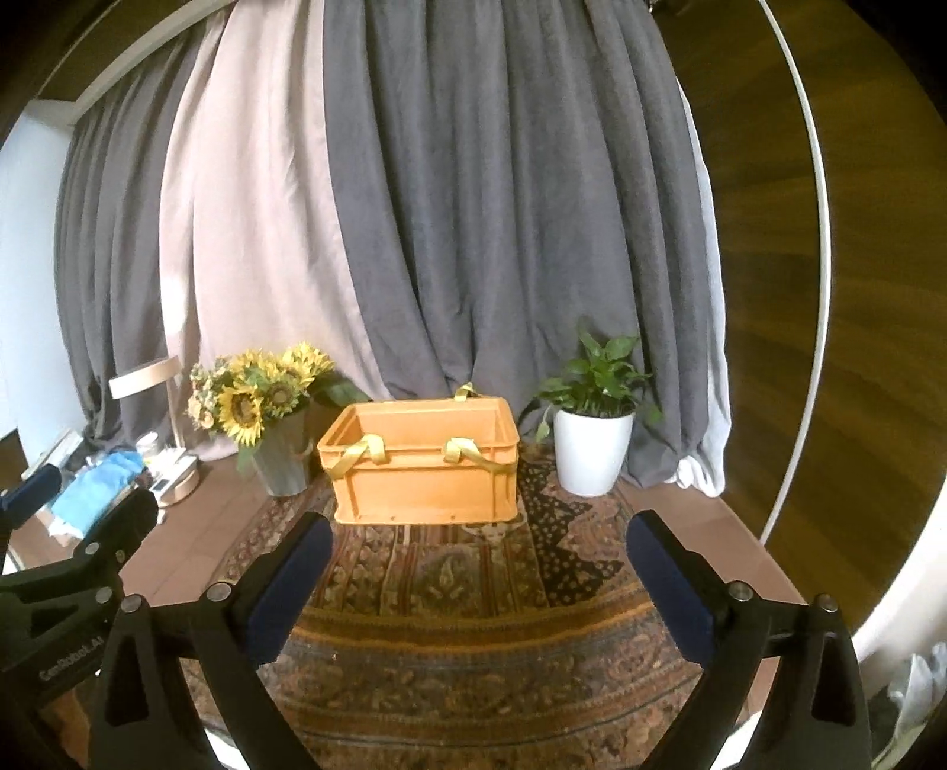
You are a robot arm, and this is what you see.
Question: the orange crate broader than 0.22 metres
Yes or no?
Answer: Yes

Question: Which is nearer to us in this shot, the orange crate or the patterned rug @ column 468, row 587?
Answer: The patterned rug

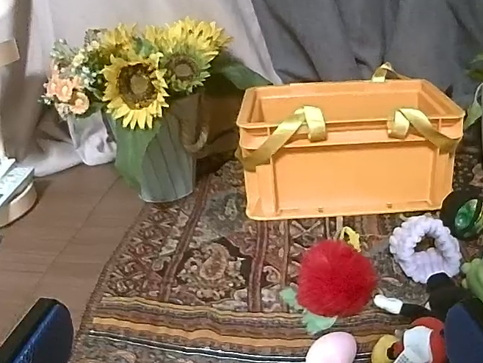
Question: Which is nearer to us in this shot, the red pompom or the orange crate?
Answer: The red pompom

